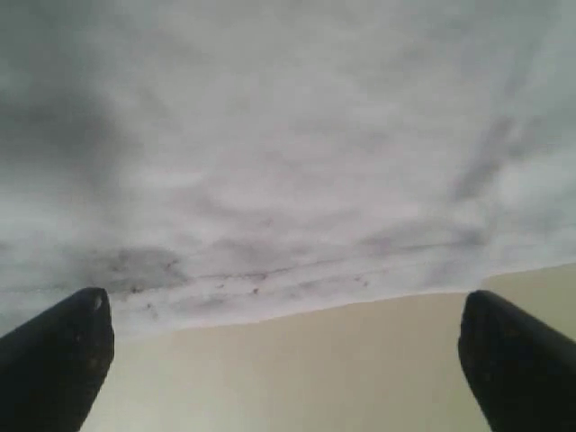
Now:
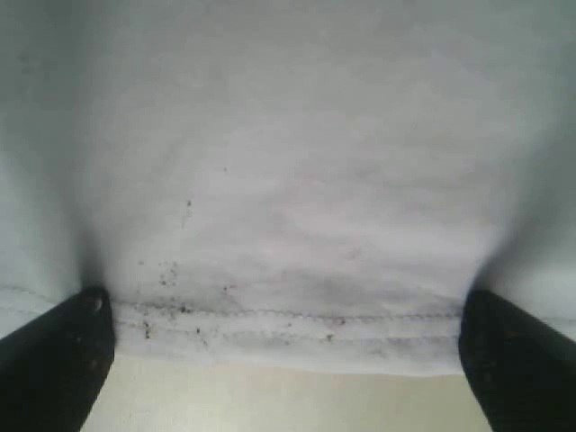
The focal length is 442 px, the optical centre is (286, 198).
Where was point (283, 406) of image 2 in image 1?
[182, 354]
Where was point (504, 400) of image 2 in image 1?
on the gripper
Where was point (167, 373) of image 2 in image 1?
hidden
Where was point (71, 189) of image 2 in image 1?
out of view
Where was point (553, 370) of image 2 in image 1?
on the gripper
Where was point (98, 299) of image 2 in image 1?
on the gripper
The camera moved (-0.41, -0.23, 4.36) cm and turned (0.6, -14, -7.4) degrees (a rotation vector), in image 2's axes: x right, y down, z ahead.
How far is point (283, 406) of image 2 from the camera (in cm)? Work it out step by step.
Same point in image 1: (182, 354)
Lens distortion: small
Corrected for the turn = (182, 354) rotated by (-0.6, 14, 7.4) degrees = (273, 347)
Disparity in y = 347 - 406 = -59 px
Pixels from centre = 347 - 198 = 149 px
Depth = (focal length · move down - pixels from centre · move ahead) / disparity = (442 · (-0.23) - 149 · 4.36) / (-59) = (-101.66 - 649.64) / (-59) = -751.3 / (-59) = 12.7 cm
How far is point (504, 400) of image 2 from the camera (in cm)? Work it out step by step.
Same point in image 1: it moves with the camera, so can't triangulate
Depth ≈ 10.0 cm
